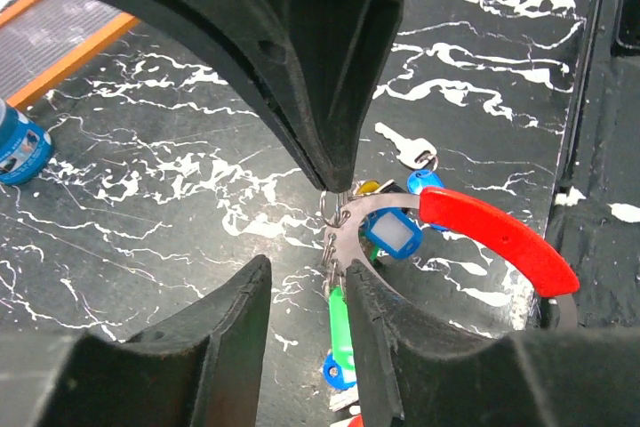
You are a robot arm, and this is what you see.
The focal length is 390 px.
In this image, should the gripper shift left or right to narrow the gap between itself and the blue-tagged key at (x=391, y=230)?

right

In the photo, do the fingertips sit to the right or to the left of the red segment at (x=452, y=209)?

left

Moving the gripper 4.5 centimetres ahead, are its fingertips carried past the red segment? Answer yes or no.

yes

